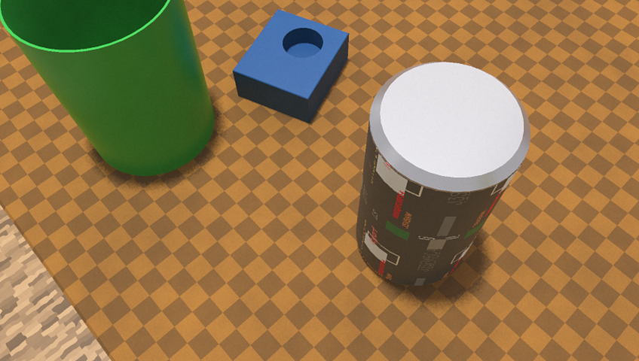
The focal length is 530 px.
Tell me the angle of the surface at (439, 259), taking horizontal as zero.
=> approximately 90 deg
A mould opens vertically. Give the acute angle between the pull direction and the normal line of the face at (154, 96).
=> approximately 89 deg
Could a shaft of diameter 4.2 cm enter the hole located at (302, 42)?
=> nope
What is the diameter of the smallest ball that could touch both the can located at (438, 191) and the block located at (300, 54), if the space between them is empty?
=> approximately 7.2 cm
